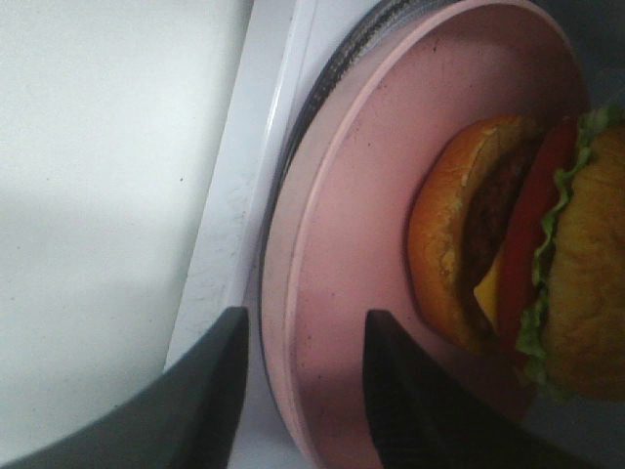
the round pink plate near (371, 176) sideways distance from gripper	0.023 m right
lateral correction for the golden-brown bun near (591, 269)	0.076 m right
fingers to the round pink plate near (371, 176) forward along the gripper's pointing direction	0.070 m
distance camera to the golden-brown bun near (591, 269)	0.135 m
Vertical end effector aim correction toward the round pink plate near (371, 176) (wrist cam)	Up
